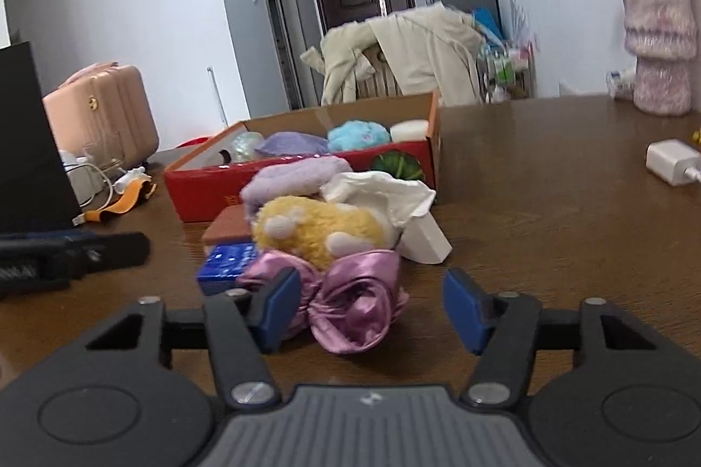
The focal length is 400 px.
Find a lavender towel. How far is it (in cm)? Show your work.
Pixel: (296, 177)
Edge pixels: (242, 200), (345, 159)
Size in pixels = sqrt((345 - 242)^2 + (200 - 159)^2) = 111 px
Real size: about 9.8 cm
Depth = focal length * real size / size in pixels = 400 * 9.8 / 111 = 35.3 cm
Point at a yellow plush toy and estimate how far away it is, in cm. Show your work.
Pixel: (318, 226)
Edge pixels: (255, 223), (391, 247)
Size in pixels = sqrt((391 - 255)^2 + (247 - 223)^2) = 138 px
Real size: about 10.3 cm
Depth = focal length * real size / size in pixels = 400 * 10.3 / 138 = 29.9 cm
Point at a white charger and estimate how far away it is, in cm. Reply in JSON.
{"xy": [674, 161], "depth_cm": 31.5}
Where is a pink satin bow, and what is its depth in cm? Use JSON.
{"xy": [350, 299], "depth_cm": 22.1}
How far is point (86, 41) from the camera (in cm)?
282.9
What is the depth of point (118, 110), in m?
0.69
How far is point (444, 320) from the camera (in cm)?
24.7
